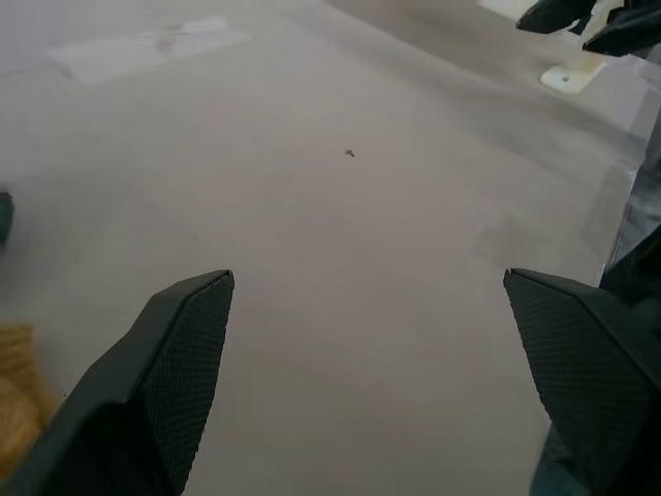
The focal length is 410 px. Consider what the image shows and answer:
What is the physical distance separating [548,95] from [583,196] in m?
0.16

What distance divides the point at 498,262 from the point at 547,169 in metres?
0.12

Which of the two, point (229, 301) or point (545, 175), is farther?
point (545, 175)

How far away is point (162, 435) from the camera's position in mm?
62

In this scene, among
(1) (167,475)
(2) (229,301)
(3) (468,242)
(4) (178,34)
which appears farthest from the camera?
(4) (178,34)

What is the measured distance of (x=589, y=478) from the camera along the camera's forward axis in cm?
6.8

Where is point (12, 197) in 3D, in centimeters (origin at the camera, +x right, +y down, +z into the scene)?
(-15.2, -2.5, 19.3)

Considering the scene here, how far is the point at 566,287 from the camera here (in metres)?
0.08

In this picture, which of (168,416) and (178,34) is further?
(178,34)

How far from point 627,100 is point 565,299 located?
18.32 inches

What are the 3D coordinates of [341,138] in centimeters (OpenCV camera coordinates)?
(0.7, -7.5, 27.3)

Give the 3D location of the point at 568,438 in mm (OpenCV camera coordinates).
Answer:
(45, 36, 76)

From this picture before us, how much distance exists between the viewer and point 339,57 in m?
0.37

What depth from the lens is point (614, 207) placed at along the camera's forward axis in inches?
11.08

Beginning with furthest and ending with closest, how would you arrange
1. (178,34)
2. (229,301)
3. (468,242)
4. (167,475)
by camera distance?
(178,34) → (468,242) → (229,301) → (167,475)

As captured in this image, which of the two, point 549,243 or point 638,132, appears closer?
point 549,243

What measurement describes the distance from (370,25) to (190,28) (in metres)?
0.19

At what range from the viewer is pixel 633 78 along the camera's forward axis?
1.532 feet

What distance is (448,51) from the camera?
0.42 metres

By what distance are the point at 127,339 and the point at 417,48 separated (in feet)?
1.41

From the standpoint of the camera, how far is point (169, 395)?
0.07 metres

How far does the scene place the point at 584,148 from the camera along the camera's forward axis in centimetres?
33.3

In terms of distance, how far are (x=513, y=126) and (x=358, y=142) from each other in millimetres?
151
